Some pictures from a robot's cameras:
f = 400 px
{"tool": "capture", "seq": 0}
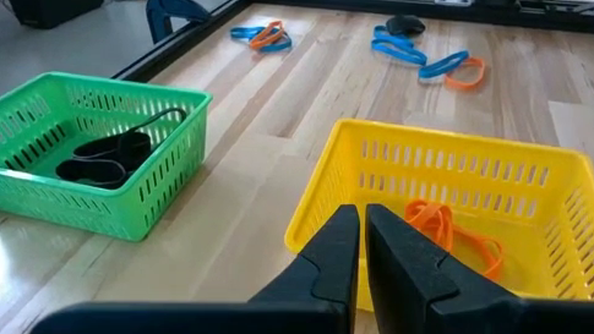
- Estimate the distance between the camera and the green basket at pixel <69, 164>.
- 293 millimetres.
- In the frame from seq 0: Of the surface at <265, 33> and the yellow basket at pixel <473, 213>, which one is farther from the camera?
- The surface at <265, 33>.
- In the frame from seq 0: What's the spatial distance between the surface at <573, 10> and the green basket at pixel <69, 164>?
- 600 millimetres.
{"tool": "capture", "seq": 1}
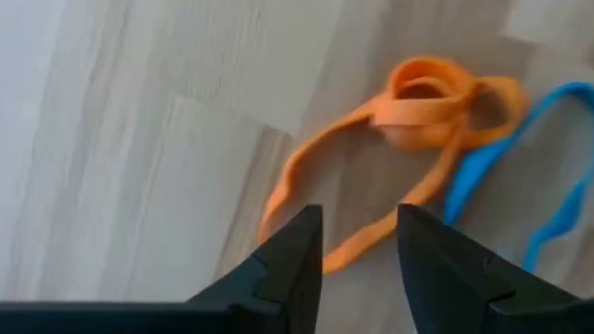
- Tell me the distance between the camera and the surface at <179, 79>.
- 127 millimetres.
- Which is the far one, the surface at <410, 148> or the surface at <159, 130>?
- The surface at <159, 130>.
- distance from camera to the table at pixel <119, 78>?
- 132 millimetres.
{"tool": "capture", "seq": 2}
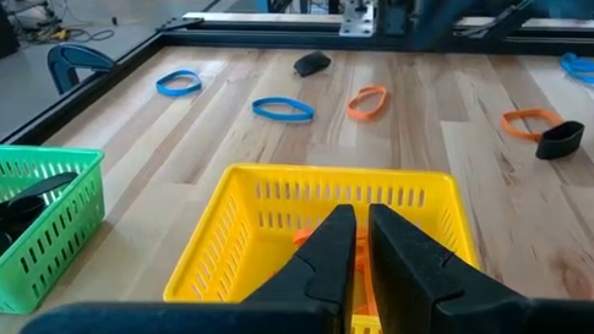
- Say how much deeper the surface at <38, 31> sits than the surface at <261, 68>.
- 3062 millimetres.
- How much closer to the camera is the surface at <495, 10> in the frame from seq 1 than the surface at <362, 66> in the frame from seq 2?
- 442 millimetres.
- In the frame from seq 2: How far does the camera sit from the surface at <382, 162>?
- 365 millimetres.
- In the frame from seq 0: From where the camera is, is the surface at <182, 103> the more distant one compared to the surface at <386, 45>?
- No.
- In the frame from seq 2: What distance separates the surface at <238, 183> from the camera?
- 276 millimetres.
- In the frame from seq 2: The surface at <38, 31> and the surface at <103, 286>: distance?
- 4174 millimetres.
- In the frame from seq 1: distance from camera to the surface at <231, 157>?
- 127 millimetres.
